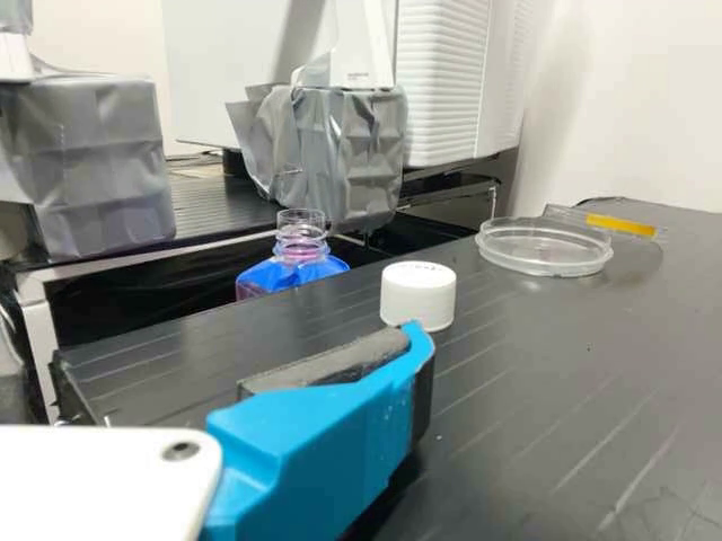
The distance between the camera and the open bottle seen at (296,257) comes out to 33.6 centimeters.
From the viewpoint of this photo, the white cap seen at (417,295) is 24.3 centimeters away.
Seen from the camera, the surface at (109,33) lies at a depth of 91.7 centimeters.
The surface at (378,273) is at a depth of 33.1 centimeters.
